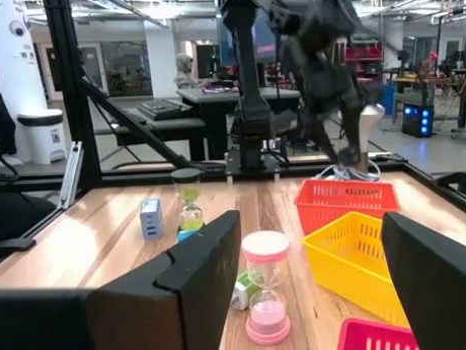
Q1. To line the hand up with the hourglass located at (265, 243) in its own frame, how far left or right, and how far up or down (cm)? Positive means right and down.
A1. [-2.5, 11.2]

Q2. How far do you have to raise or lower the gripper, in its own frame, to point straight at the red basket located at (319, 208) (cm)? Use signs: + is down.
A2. 16.7

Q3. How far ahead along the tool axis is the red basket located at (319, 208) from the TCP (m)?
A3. 0.339

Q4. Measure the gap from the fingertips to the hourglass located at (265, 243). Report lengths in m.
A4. 0.198

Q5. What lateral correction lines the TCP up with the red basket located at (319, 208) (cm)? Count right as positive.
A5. 4.4

